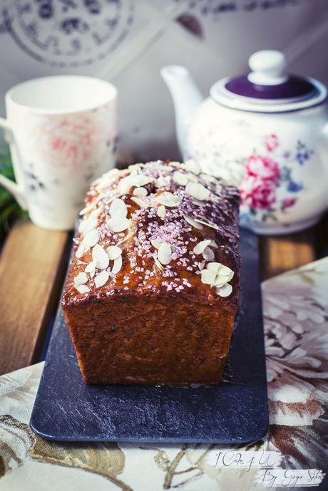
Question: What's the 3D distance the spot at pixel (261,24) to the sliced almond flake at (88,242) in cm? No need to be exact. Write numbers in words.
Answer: thirty centimetres

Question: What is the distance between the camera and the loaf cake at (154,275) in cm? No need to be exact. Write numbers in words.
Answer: forty-nine centimetres

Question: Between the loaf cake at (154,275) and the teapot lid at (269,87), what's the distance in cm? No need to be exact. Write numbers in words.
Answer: twenty-one centimetres

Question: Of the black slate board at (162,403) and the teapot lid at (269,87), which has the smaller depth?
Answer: the black slate board

